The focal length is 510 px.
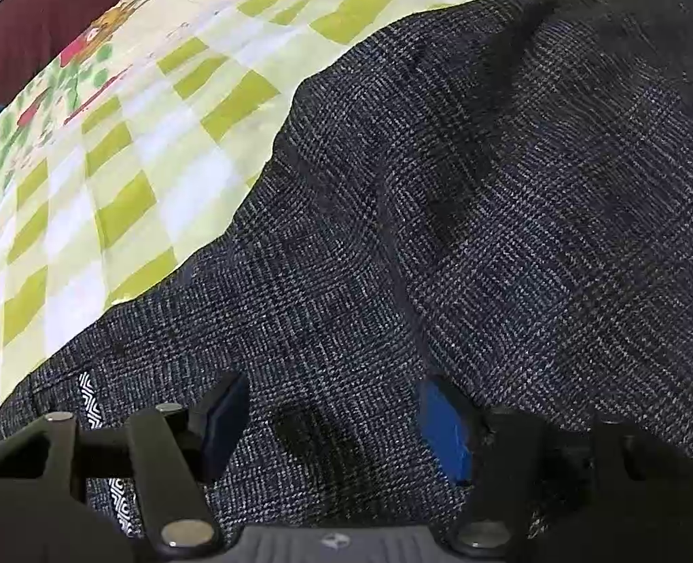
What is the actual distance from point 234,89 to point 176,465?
1.061ft

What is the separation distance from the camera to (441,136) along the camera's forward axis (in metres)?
0.174

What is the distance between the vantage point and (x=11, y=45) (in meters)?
1.549

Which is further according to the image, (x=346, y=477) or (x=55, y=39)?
(x=55, y=39)

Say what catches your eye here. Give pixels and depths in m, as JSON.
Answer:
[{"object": "green-and-white checked cover", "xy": [194, 80], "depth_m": 0.406}]

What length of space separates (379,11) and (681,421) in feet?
1.008

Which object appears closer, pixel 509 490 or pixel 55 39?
pixel 509 490

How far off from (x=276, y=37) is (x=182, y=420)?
35.1 cm

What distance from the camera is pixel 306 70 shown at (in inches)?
12.21

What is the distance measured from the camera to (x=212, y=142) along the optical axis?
12.44 inches

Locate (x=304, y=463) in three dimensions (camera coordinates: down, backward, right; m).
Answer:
(0.057, -0.151, -0.013)

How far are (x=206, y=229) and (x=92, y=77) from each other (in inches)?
19.97

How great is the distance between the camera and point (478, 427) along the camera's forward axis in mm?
100

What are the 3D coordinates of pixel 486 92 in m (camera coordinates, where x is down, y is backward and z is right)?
(-0.070, -0.176, 0.053)

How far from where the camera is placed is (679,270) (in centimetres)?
12.5

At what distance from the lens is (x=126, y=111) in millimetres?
447

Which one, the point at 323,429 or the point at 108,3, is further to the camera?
the point at 108,3

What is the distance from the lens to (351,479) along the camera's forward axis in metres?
0.144
